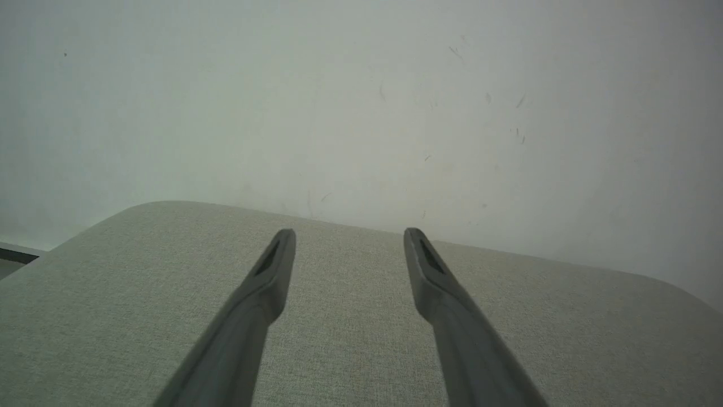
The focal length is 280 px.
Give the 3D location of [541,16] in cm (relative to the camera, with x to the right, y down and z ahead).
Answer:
(31.7, -31.5, 46.7)

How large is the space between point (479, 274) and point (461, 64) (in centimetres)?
37.0

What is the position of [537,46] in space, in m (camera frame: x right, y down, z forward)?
(0.320, -0.272, 0.485)

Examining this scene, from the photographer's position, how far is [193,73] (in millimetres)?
538

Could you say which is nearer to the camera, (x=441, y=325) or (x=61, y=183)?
(x=441, y=325)

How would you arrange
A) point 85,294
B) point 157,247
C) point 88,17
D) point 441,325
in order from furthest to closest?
1. point 88,17
2. point 157,247
3. point 85,294
4. point 441,325

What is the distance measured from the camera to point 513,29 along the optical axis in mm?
478

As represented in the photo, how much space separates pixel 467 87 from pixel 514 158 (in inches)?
7.04

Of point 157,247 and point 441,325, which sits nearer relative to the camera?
point 441,325

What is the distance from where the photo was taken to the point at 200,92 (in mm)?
553

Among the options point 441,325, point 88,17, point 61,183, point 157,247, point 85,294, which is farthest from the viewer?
point 61,183

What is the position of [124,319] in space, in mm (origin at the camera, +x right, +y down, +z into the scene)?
(-213, 111, 247)

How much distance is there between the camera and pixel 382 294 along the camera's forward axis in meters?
0.321

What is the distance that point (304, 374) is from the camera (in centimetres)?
22.3

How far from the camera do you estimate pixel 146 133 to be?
59.2 cm

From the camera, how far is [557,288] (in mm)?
403

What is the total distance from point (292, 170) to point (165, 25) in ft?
1.181

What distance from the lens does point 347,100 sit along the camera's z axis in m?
0.544

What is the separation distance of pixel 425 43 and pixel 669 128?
522 millimetres

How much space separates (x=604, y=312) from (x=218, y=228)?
21.78 inches

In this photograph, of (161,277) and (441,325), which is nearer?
(441,325)

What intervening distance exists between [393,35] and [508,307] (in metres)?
0.468

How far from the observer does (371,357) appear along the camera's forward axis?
244 millimetres
